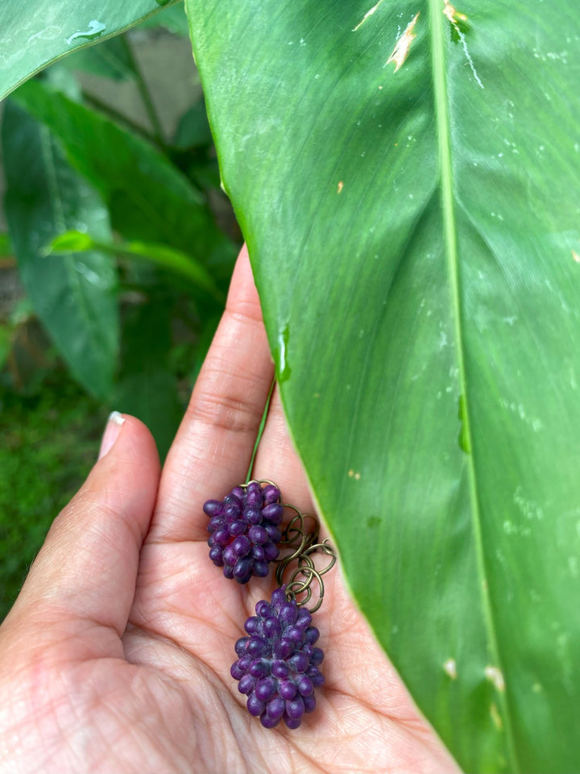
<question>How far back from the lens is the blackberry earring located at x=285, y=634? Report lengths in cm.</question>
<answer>20.4 centimetres.</answer>
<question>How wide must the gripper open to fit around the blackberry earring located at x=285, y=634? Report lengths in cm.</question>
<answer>1.6 centimetres.</answer>
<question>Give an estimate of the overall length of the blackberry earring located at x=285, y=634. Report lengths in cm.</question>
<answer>4.7 centimetres.</answer>
